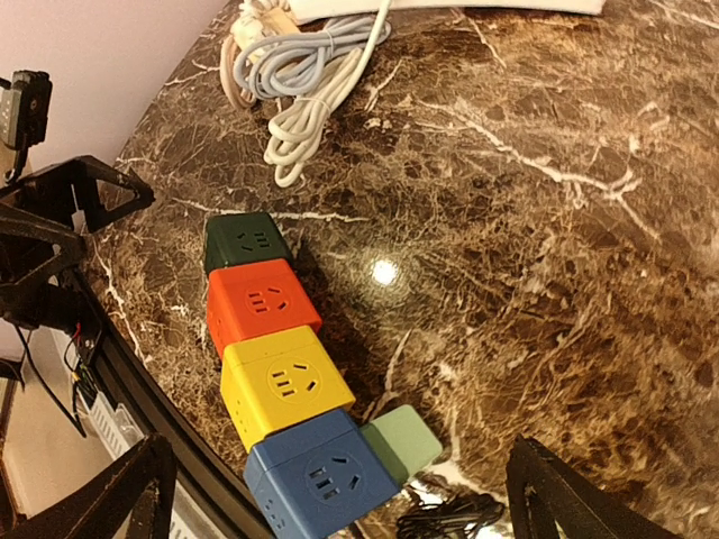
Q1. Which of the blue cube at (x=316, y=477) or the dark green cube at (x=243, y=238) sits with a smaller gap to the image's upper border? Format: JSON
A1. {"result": "the dark green cube"}

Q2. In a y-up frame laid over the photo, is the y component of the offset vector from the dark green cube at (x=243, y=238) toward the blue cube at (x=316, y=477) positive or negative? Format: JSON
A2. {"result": "negative"}

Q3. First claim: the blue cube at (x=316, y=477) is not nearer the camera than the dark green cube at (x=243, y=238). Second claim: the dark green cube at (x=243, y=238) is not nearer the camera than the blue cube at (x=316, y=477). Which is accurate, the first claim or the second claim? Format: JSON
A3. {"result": "the second claim"}

